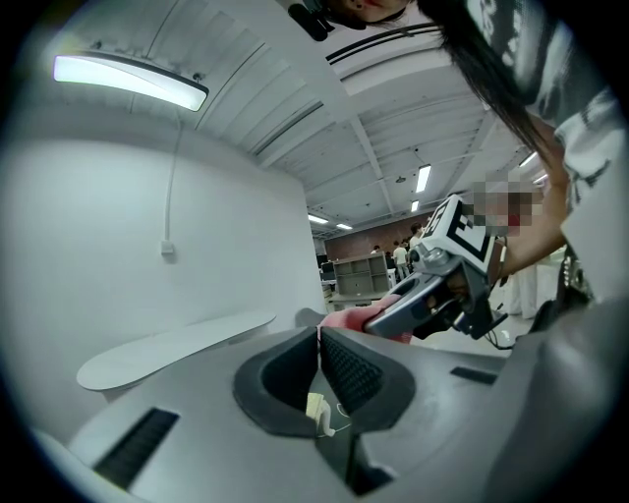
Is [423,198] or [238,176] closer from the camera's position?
[238,176]

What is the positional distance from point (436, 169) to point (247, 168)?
3.882 m

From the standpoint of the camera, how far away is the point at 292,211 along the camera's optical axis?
86.59 inches

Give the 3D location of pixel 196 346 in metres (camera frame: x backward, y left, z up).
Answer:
(-0.529, 0.576, -0.457)

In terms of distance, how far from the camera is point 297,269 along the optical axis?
6.583 feet

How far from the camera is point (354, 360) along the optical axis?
2.71 inches

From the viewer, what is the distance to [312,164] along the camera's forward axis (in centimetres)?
224.2

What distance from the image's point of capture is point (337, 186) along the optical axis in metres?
3.041

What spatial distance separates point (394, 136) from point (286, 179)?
1.826m

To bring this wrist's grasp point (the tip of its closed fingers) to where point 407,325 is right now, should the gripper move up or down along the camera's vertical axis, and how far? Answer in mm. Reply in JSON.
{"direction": "down", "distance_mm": 27}

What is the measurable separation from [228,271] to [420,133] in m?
3.150

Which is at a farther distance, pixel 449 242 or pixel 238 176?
pixel 238 176

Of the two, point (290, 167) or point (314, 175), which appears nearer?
point (290, 167)

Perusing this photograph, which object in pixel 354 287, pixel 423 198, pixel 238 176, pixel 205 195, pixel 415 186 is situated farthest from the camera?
pixel 423 198

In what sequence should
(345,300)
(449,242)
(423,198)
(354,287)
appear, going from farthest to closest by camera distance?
(423,198)
(354,287)
(345,300)
(449,242)

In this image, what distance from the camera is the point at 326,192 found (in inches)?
127.26

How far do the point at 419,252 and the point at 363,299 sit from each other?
2.072 meters

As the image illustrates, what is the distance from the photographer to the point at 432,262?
0.494 feet

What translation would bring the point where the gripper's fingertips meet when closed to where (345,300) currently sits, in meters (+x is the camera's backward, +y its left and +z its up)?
(-2.105, -0.464, -0.695)

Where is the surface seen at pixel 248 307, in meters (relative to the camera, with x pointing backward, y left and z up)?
(-1.294, 0.638, -0.535)

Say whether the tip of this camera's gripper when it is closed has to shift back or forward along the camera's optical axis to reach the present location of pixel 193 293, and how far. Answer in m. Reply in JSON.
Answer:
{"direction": "forward", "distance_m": 0.820}

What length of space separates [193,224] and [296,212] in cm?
149.7

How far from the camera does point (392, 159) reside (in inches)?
90.25

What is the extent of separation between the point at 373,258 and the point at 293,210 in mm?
1465

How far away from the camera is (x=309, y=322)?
5.685ft

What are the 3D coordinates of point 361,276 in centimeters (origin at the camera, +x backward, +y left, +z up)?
(-237.8, -76.5, -40.7)

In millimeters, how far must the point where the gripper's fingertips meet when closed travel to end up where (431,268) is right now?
144
